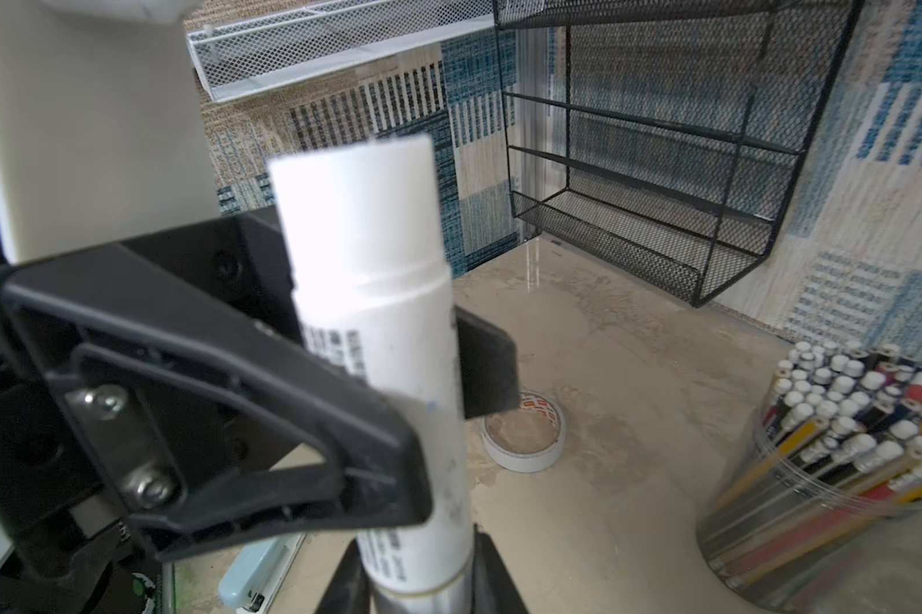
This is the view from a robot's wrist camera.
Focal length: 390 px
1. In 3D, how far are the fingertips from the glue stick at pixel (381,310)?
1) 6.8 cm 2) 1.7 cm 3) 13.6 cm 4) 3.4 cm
1) 6.8 cm
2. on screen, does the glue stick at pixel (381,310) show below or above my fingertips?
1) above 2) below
1) above
